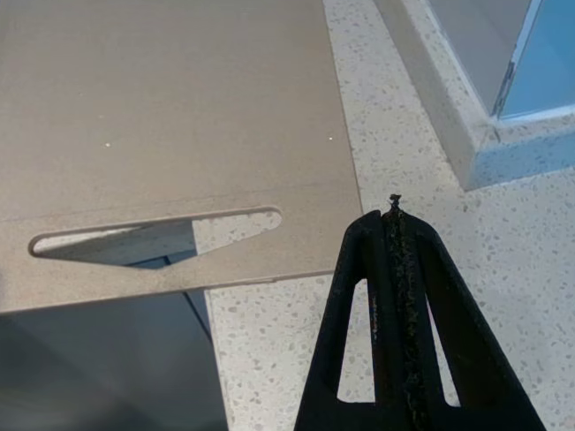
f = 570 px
the cutting board at pixel <157, 106> to point <345, 203> dist	6.1 in
depth reading for point <26, 4>	18.6 in
the cutting board at pixel <157, 106> z distance from camera	16.3 in
front-most of point <555, 49>, point <404, 145>	Point <555, 49>
depth reading for point <399, 40>	16.9 in
point <345, 203> depth from viewpoint	14.3 in
